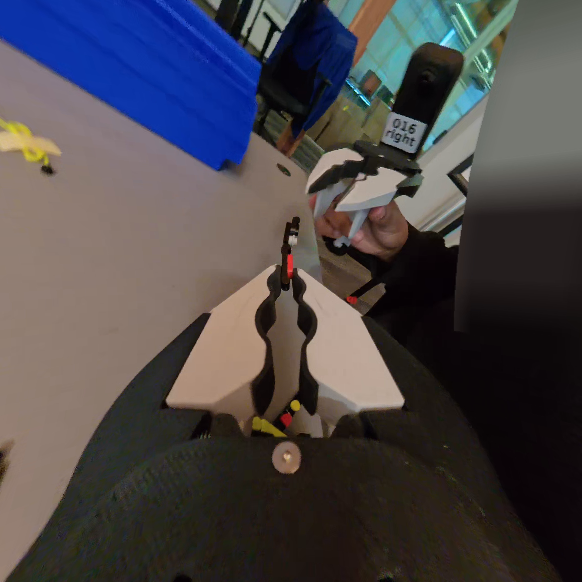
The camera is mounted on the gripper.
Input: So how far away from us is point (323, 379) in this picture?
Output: 7.0 cm.
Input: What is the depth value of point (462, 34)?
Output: 400.0 cm.
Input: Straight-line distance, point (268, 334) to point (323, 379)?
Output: 16.4 cm.
